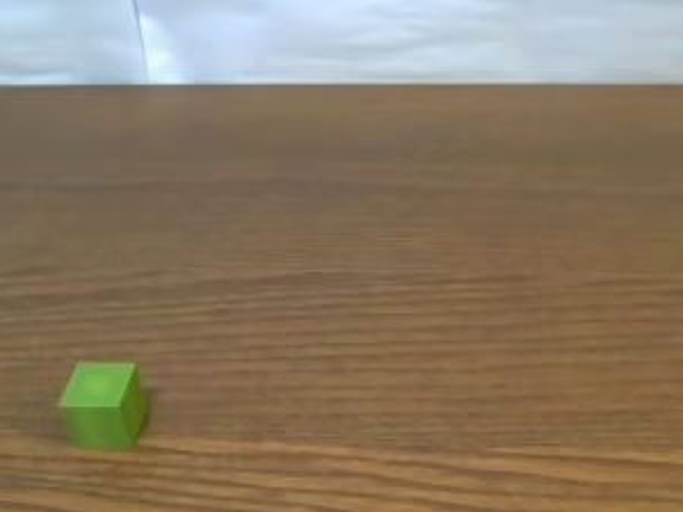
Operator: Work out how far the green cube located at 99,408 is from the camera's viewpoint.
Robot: Approximately 12.4 inches
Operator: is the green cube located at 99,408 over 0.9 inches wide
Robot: Yep
